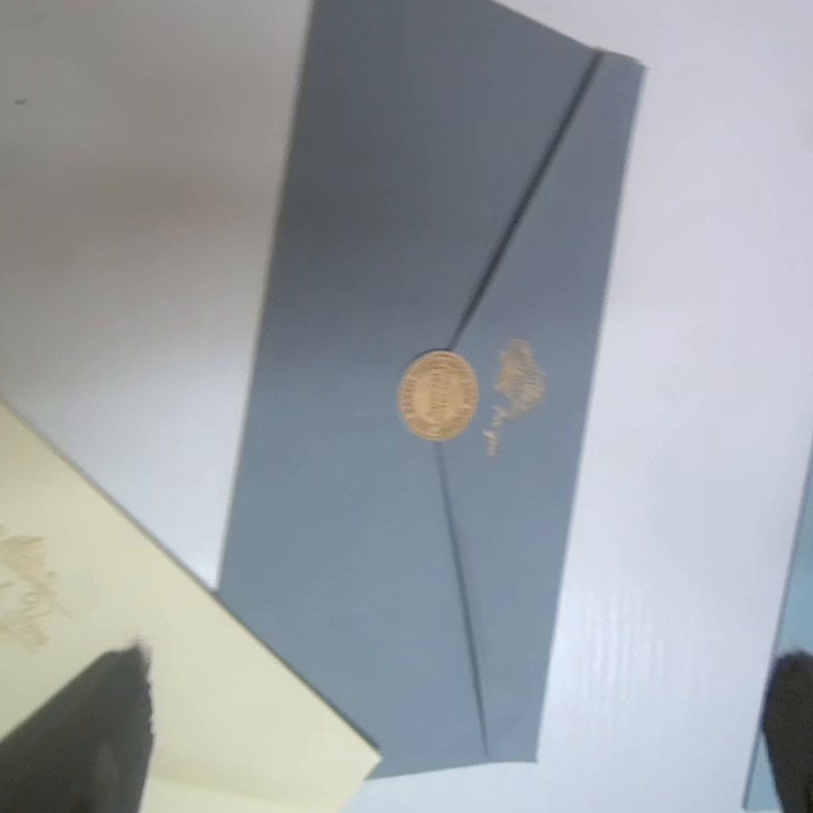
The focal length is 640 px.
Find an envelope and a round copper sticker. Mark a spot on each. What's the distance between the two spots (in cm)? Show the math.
Envelope: at (458, 141), depth ≈ 18.9 cm
Round copper sticker: at (438, 392), depth ≈ 19.2 cm
Offset in the image plane ≈ 7.0 cm
Depth offset = 19.2 − 18.9 = 0.3 cm
Total distance = √(offset in the image plane² + depth offset²) = √(7.0² + 0.3²) = 7.0 cm
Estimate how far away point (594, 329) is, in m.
0.214
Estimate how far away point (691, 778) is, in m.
0.250
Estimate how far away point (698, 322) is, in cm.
23.4
